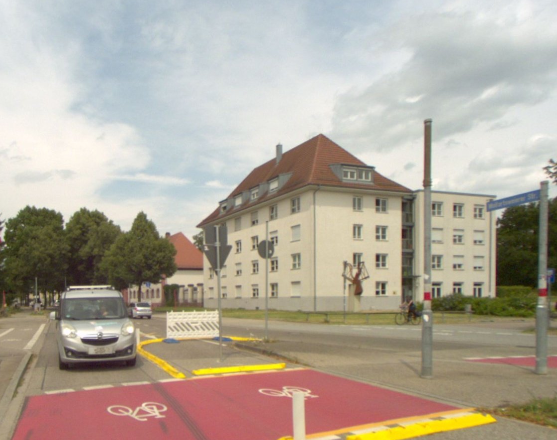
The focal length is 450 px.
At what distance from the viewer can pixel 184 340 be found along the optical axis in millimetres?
15838

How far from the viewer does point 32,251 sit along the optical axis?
58865 mm

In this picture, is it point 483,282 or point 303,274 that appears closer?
point 303,274

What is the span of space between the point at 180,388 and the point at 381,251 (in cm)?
4291

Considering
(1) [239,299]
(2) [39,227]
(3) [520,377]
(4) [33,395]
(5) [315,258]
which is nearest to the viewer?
(4) [33,395]

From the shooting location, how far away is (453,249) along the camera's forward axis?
53832 millimetres

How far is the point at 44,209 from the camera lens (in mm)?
73017

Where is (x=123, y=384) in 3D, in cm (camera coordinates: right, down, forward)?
(-287, 306, 785)

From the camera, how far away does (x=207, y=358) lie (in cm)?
1126

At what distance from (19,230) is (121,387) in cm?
6945

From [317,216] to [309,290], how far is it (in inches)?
268

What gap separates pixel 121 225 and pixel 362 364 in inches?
2391

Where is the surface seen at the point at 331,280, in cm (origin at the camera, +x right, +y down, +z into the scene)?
(447, 573, 4502)

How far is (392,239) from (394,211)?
2.69m

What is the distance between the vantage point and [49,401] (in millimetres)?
6332

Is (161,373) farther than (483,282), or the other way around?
(483,282)

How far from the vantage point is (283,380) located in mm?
8487

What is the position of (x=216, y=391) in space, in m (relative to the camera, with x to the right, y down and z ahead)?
(-0.99, 2.80, 7.20)

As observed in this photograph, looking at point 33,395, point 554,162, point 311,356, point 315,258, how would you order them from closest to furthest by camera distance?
point 33,395 < point 311,356 < point 554,162 < point 315,258

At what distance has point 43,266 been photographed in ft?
189

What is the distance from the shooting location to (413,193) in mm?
52713

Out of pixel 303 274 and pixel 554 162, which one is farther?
pixel 303 274

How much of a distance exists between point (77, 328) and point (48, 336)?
12.1m
